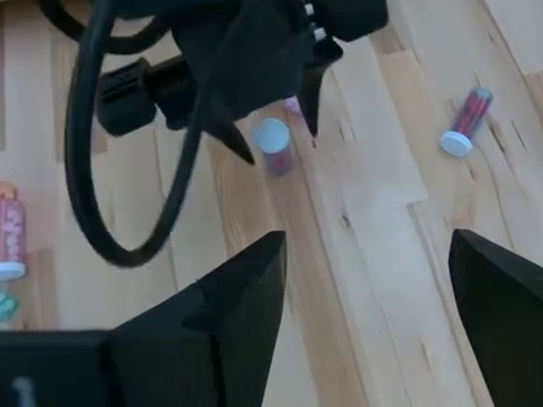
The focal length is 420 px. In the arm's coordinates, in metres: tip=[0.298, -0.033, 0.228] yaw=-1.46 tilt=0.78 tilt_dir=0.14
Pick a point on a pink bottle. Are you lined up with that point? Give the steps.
Pink bottle: at (5, 267)
Where the gripper would land if lowered straight down: (353, 322)
Gap right in the image ≈ -0.267 m
Gap up in the image ≈ 0.036 m
Image right, in the arm's axes = (cos(yaw), sin(yaw)) = (cos(-1.46), sin(-1.46)) = (0.111, -0.994)
Image up, in the arm's axes = (-sin(yaw), cos(yaw)) = (0.994, 0.111)
Move = gap right × image right + gap up × image up = -0.267 × (0.111, -0.994) + 0.036 × (0.994, 0.111) = (0.006, 0.269) m
Goal = tip + move = (0.298, -0.033) + (0.006, 0.269) = (0.304, 0.236) m
Length of the move = √(0.006² + 0.269²) = 0.269 m
Lined up (within 0.02 m)? 0.269 ≥ 0.02, so no
